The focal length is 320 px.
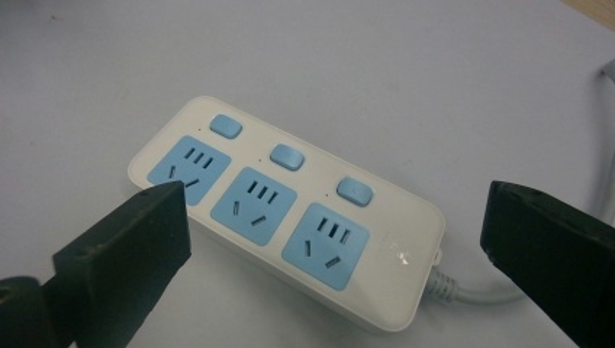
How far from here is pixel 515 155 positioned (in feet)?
0.713

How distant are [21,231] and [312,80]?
20.9 cm

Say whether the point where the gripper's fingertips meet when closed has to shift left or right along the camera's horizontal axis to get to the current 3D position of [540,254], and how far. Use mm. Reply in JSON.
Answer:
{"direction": "right", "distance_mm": 47}

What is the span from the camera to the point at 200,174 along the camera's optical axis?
6.65 inches

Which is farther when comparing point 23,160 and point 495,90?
point 495,90

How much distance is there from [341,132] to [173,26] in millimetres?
176

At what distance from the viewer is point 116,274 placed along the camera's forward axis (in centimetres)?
6.4

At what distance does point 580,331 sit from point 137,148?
0.228m

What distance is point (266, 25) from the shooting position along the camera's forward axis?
0.898 feet

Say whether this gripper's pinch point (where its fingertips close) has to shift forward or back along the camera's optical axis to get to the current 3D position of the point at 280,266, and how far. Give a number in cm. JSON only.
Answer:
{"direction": "forward", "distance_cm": 3.6}

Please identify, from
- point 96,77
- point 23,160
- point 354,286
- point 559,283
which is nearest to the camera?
point 559,283

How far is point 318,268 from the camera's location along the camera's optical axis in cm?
14.8

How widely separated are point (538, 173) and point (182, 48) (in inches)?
11.07

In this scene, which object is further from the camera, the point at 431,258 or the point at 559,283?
the point at 431,258

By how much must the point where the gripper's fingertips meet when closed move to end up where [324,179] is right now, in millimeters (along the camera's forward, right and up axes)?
(59, 0, 4)

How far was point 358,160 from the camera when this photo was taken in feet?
0.695

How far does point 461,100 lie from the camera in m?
0.240

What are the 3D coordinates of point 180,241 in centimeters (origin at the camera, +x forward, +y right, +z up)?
(8.6, -3.5, -1.9)

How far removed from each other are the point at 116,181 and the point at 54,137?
61 mm

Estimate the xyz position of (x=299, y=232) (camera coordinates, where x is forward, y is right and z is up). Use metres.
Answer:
(0.156, -0.004, -0.029)

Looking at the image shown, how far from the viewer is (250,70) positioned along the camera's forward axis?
0.247 metres

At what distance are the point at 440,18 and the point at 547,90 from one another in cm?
11.0

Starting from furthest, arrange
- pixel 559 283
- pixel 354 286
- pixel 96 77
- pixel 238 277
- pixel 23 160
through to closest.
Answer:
pixel 96 77, pixel 23 160, pixel 238 277, pixel 354 286, pixel 559 283

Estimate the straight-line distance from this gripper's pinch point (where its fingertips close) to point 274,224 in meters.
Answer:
0.055

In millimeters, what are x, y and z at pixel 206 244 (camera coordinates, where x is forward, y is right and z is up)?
(180, -57, -41)

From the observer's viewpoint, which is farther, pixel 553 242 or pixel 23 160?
pixel 23 160

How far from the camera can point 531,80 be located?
253 millimetres
